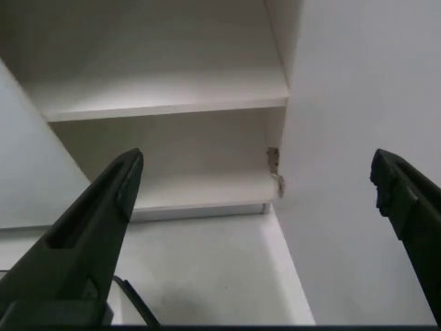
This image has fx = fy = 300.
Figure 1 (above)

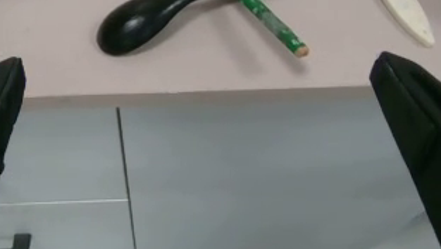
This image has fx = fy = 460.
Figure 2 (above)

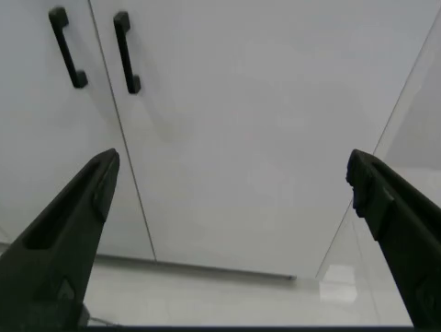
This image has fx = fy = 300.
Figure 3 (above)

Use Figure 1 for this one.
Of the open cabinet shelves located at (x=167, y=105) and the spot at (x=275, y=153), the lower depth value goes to the open cabinet shelves located at (x=167, y=105).
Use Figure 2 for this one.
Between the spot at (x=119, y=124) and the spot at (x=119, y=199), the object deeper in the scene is the spot at (x=119, y=199).
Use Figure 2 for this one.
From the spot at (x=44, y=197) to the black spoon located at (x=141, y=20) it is 26.4 cm.
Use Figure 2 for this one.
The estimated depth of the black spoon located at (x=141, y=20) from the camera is 31.1 cm.
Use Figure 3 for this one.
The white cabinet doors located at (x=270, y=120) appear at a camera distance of 42.2 cm.
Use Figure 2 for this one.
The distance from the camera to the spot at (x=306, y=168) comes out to 48.4 cm.
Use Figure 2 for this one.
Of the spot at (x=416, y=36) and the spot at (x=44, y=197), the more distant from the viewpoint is the spot at (x=44, y=197).
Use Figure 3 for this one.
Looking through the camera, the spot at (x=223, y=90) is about 40.2 cm away.
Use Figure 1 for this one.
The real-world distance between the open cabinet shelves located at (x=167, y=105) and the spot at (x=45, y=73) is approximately 23.1 cm.
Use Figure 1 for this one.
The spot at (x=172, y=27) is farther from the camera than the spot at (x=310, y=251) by 10.5 cm.
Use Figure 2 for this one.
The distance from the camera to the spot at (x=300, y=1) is 37.3 cm.
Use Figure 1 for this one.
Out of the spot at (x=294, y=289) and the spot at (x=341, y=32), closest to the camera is the spot at (x=341, y=32).
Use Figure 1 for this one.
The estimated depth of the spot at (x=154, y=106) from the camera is 44.4 cm.
